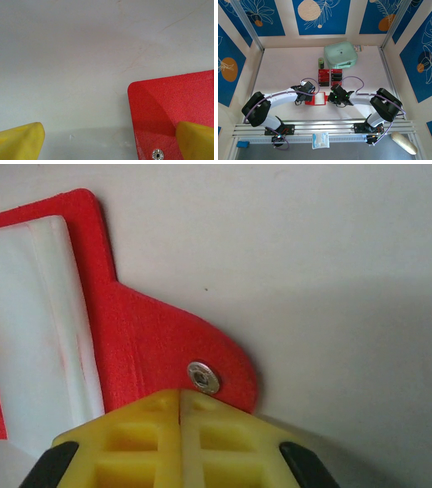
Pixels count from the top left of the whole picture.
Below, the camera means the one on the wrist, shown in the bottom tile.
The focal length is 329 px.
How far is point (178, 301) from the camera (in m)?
0.09
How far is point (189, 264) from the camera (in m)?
0.09
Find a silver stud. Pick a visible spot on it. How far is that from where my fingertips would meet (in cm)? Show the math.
Where the fingertips would meet: pixel (179, 405), depth ≈ 9.4 cm
Silver stud: pixel (202, 378), depth ≈ 8.7 cm
Ahead = object depth - fingertip depth = 8.7 - 9.4 = -0.7 cm
Right of the fingertips ≈ 0.6 cm
Down from the fingertips ≈ -1.0 cm
Total distance = sqrt(ahead^2 + right^2 + down^2) = sqrt((-0.7)^2 + 0.6^2 + (-1.0)^2) = 1.4 cm
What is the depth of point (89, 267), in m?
0.10
